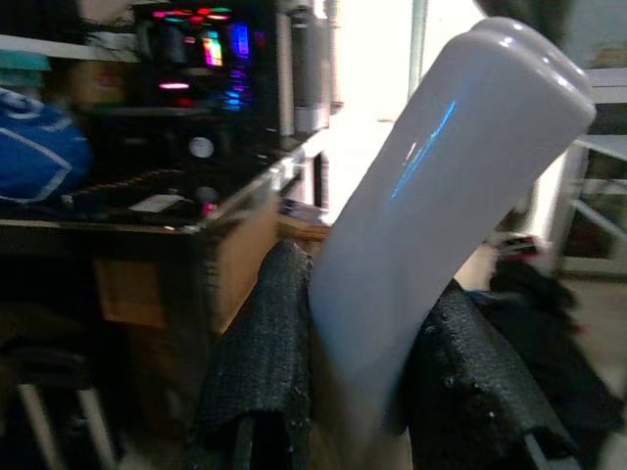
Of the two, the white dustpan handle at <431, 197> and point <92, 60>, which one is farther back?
Point <92, 60>.
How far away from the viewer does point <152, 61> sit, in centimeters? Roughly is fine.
105 cm.
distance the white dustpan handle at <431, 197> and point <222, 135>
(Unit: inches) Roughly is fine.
41 in.
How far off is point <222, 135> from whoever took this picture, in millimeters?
1049 mm.
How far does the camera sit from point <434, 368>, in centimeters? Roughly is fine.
6 cm.
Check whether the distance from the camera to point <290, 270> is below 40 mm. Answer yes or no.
No.
